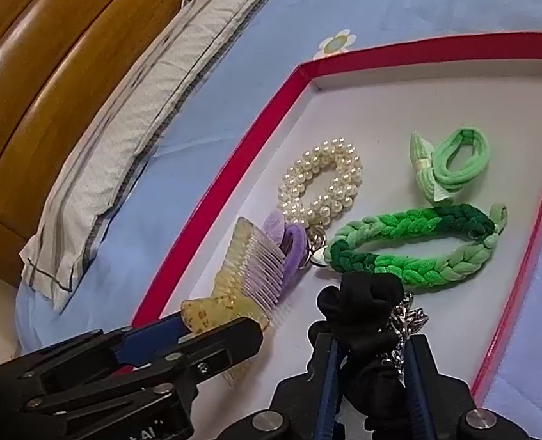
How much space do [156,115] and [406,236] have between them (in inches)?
18.47

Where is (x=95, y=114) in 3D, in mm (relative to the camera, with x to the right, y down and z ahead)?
(-426, -246, 849)

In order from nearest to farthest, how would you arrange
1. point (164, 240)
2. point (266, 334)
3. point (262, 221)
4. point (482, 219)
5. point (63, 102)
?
point (482, 219)
point (266, 334)
point (262, 221)
point (164, 240)
point (63, 102)

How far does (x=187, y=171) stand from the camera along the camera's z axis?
1.317 feet

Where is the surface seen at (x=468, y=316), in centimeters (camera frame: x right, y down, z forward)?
(7.4, 3.7, 13.3)

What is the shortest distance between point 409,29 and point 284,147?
13.8cm

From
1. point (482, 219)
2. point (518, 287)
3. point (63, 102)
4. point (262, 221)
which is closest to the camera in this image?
point (518, 287)

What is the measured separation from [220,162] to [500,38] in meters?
0.253

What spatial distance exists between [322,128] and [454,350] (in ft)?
0.612

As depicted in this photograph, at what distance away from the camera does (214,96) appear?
0.476 m

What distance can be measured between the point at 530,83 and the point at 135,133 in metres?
0.496

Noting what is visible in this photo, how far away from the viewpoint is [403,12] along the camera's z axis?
0.962 ft

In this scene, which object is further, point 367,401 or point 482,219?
point 482,219

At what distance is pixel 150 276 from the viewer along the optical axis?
0.333m

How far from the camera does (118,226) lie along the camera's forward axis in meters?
0.475

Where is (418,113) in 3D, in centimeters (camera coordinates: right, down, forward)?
(8.5, -6.4, 21.6)

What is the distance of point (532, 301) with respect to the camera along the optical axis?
0.388ft

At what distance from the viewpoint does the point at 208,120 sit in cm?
43.9

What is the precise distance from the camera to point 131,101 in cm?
55.4

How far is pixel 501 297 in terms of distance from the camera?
0.127 metres

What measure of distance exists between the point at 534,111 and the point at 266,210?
6.85 inches

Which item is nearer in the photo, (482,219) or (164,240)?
(482,219)

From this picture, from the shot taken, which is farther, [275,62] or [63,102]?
[63,102]
